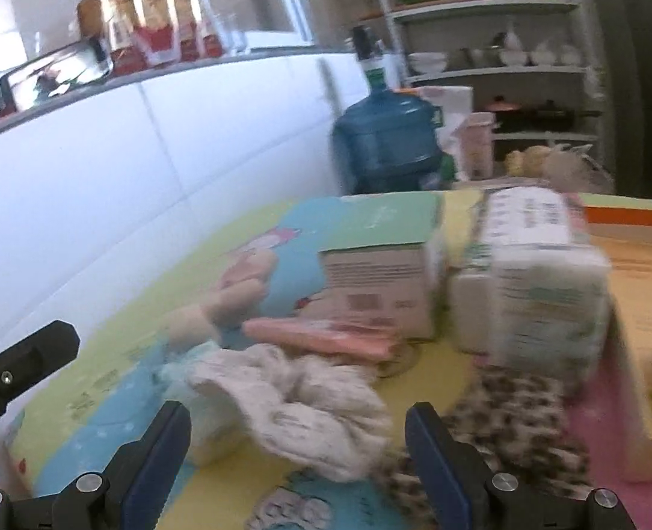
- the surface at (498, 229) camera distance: 20cm
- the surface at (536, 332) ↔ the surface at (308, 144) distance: 78cm
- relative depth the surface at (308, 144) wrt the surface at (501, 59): -62cm
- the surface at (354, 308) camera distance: 23cm
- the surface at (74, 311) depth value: 34cm
